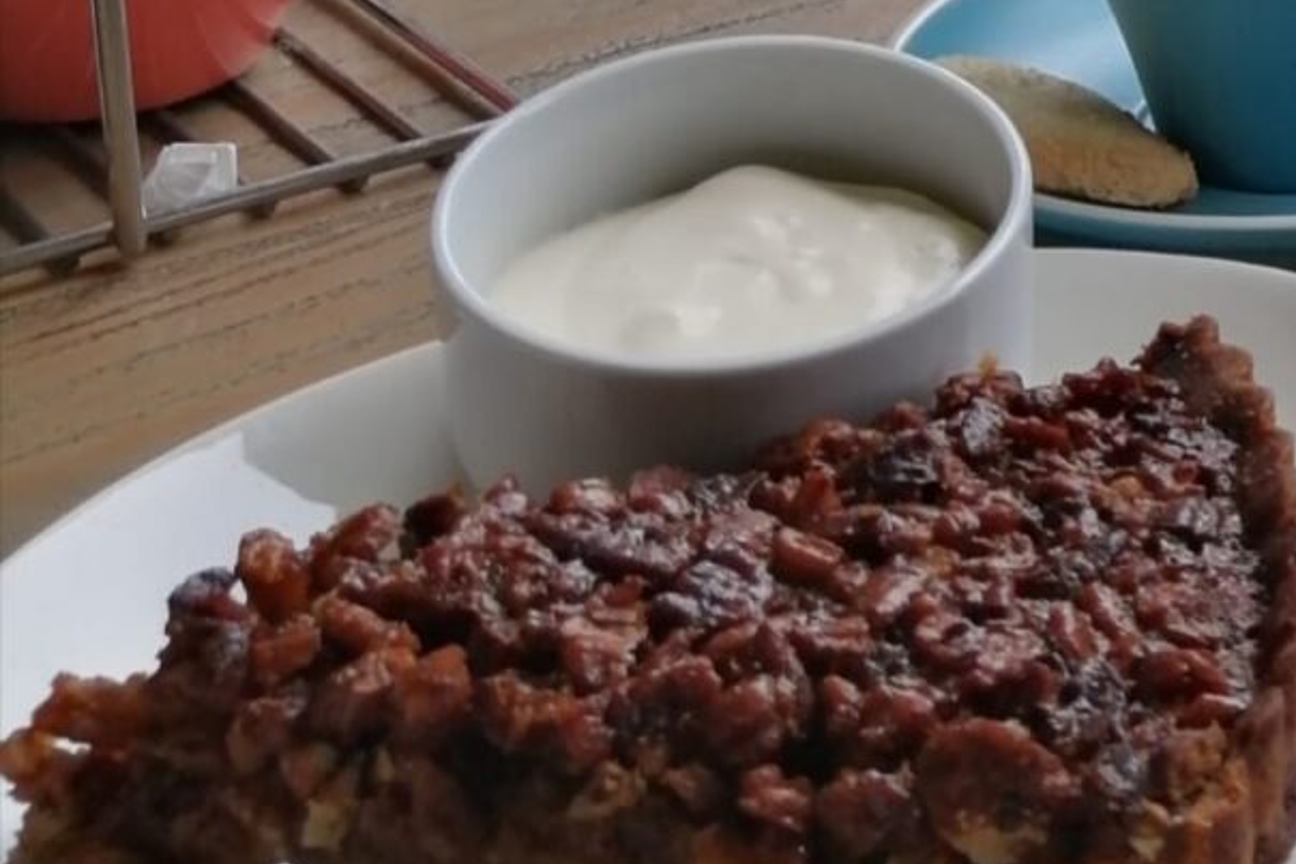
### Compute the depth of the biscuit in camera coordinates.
about 65.3 cm

